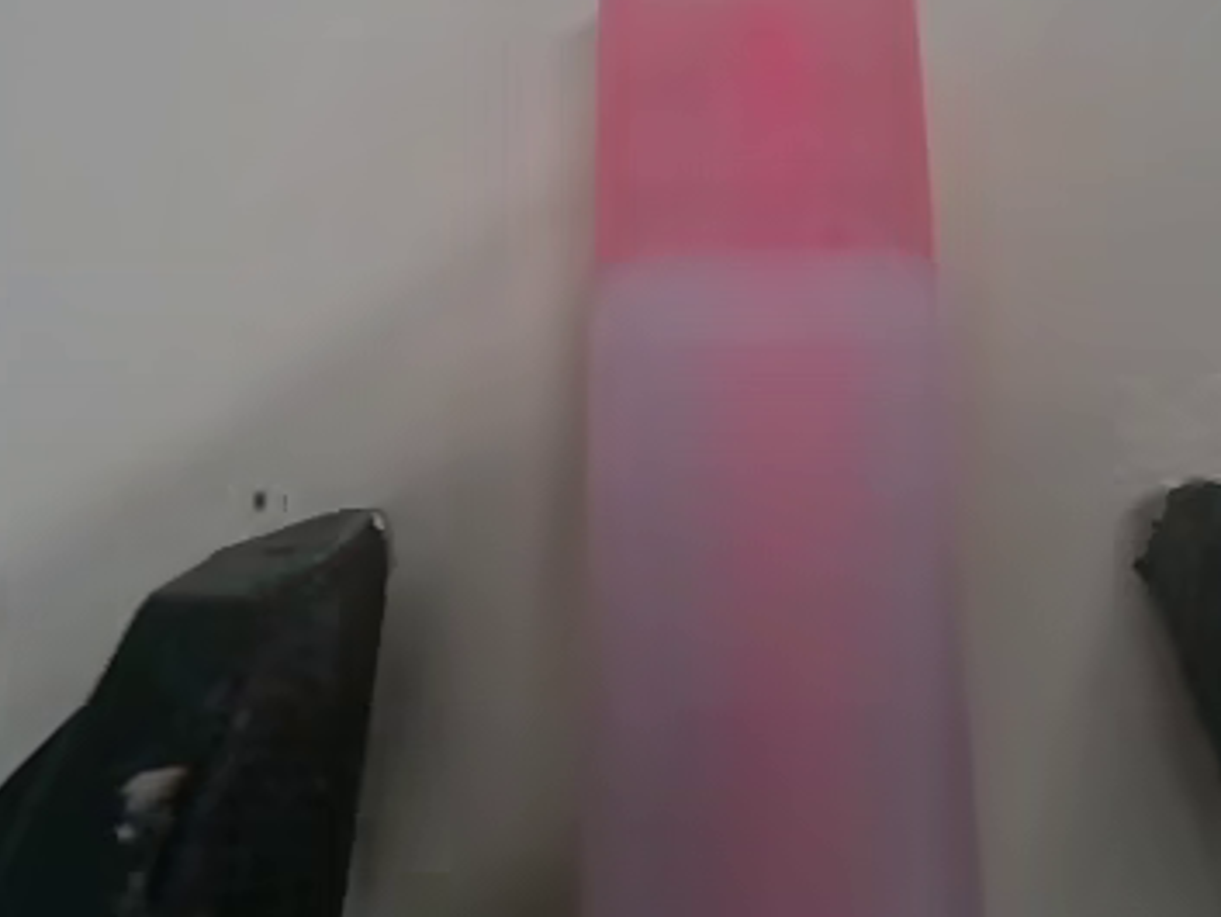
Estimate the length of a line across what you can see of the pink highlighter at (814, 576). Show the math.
Physical size ≈ 2.4 cm
Edge pixels: (589, 576), (952, 576)
Size in the image = 952 - 589 = 363 px
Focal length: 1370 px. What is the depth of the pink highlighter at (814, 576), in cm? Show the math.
Depth = focal length · physical size / size in the image = 1370 · 2.4 / 363 = 9.1 cm
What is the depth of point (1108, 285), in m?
0.114
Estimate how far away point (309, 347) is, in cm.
11.5
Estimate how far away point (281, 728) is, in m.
0.077
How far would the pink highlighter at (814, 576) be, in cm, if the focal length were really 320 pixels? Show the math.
Depth = focal length · physical size / size in the image = 320 · 2.4 / 363 = 2.1 cm
